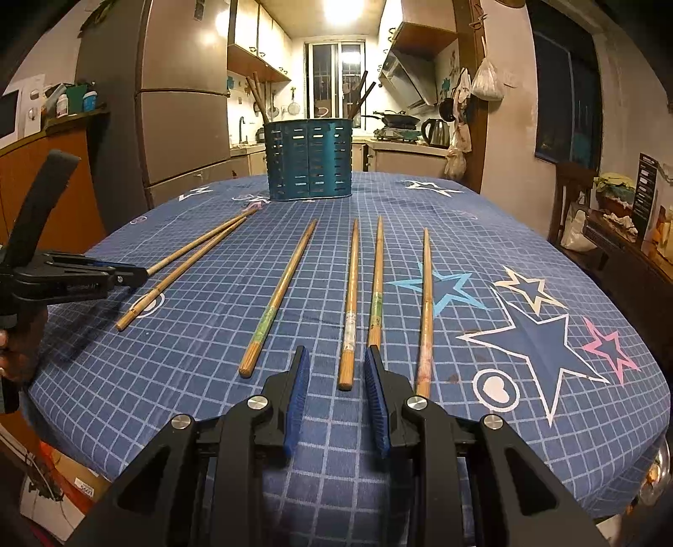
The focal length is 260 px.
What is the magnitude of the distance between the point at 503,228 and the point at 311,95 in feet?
11.464

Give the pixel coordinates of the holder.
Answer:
(309, 160)

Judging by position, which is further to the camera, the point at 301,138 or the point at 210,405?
the point at 301,138

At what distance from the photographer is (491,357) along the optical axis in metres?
0.127

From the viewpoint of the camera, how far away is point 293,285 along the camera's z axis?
0.648 feet

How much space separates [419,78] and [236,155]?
1570 millimetres

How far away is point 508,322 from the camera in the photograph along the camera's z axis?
151mm

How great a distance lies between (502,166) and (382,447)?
5.043 ft

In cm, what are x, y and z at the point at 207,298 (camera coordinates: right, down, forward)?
(-9.9, 0.9, 18.3)

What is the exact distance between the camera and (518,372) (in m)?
0.115

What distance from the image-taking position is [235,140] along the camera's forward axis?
2163 mm

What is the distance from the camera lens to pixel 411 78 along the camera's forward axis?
4.980 feet

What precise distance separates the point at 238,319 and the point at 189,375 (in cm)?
5.3

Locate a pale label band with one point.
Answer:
(349, 320)

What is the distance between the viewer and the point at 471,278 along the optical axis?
7.90 inches

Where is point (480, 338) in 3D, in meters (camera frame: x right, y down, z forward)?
(0.091, 0.032, 0.141)

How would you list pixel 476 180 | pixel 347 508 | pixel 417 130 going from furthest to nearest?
pixel 417 130 → pixel 476 180 → pixel 347 508

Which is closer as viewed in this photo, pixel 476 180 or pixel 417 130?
pixel 476 180

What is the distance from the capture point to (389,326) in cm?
15.6
